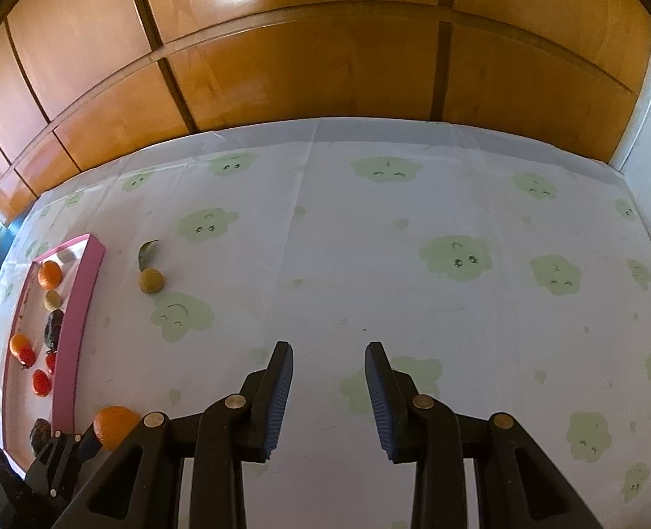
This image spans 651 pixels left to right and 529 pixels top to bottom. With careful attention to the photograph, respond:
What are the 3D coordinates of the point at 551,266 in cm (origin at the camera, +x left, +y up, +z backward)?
(-21.2, 0.1, -19.4)

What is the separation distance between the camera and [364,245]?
22.5cm

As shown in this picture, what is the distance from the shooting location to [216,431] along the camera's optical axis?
0.192ft

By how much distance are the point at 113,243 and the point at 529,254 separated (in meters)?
0.456

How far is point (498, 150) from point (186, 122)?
47.7 cm

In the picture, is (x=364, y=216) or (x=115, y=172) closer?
(x=364, y=216)

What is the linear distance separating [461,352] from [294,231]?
16.8cm

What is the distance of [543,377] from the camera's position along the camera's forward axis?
0.147m

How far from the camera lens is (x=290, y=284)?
8.36 inches

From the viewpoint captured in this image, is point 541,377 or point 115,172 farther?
point 115,172

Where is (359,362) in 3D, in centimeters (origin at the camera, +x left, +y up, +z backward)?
(-2.3, -6.6, -17.5)

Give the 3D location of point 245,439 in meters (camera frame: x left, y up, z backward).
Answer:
(0.021, -0.046, -0.060)

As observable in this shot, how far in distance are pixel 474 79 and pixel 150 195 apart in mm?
460

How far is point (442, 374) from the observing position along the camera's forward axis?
16.4 cm

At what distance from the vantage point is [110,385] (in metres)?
0.174

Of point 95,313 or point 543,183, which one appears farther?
point 543,183

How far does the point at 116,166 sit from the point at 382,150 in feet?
1.518

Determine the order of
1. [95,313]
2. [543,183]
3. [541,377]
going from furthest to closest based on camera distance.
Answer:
[543,183], [95,313], [541,377]

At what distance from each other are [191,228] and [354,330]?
0.194 metres

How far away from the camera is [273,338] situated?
0.625ft

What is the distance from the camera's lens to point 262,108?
1.173ft

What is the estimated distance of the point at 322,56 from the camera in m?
0.282

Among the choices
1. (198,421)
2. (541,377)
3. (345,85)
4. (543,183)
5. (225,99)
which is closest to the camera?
(198,421)
